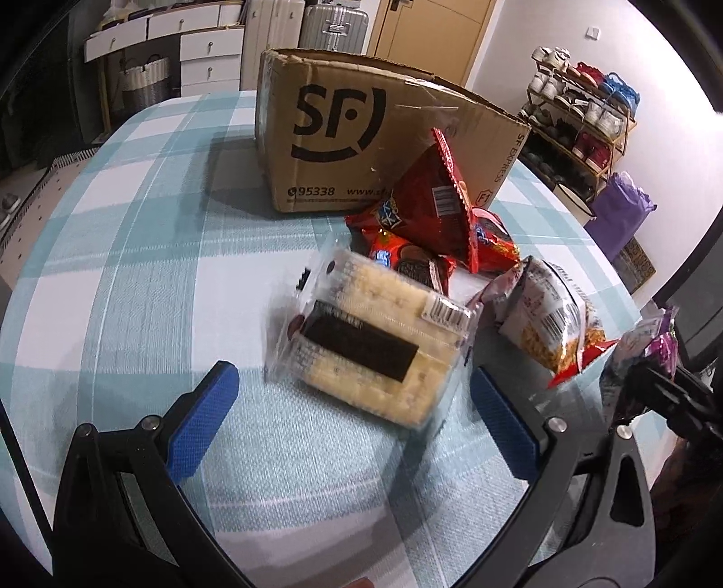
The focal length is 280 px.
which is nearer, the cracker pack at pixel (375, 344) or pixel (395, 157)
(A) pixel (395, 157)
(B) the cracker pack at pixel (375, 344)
(B) the cracker pack at pixel (375, 344)

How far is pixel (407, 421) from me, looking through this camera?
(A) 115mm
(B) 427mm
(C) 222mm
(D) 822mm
(A) 115mm

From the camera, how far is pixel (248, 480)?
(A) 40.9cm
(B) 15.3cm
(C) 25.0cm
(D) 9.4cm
(D) 9.4cm

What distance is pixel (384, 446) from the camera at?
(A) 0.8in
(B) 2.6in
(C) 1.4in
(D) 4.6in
(D) 4.6in

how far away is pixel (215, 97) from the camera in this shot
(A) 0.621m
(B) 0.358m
(B) 0.358m

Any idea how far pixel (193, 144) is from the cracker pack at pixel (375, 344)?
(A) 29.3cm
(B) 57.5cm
(A) 29.3cm

